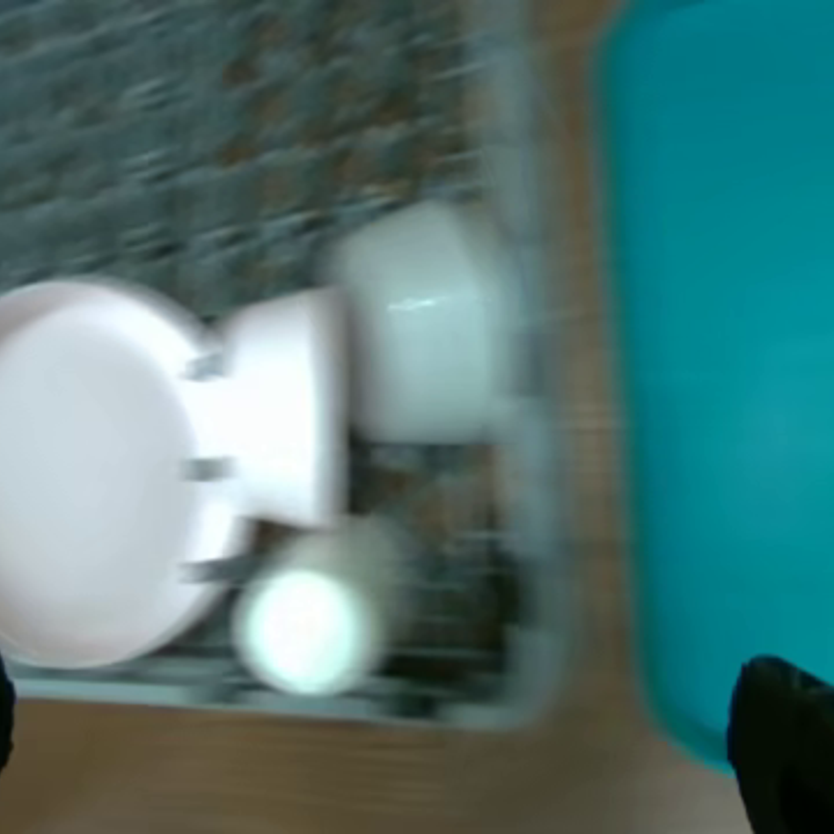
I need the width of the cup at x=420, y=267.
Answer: 6.7 cm or so.
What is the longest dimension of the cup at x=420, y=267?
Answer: Around 10.3 cm, longest side.
